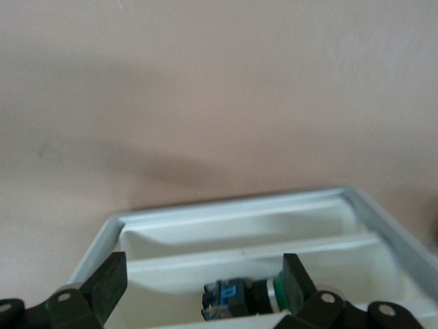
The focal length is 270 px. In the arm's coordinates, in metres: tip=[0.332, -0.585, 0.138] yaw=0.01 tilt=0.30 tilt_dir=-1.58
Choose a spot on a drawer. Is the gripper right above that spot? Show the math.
Drawer: pixel (240, 236)
Going straight down, the gripper lands at: (212, 173)
Offset right in the image ~ 0.030 m
Offset up in the image ~ -0.068 m
Image right, in the arm's axes = (cos(yaw), sin(yaw)) = (cos(0.01), sin(0.01)) = (1.000, 0.010)
Image up, in the arm's axes = (-sin(yaw), cos(yaw)) = (-0.010, 1.000)
Move = offset right * image right + offset up * image up = 0.030 * (1.000, 0.010) + (-0.068) * (-0.010, 1.000) = (0.031, -0.068) m
Target = tip + move = (0.332, -0.585) + (0.031, -0.068) = (0.363, -0.653) m
Length of the move = sqrt(0.031**2 + (-0.068)**2) = 0.075 m
Lined up (within 0.02 m)? 0.075 >= 0.02, so no
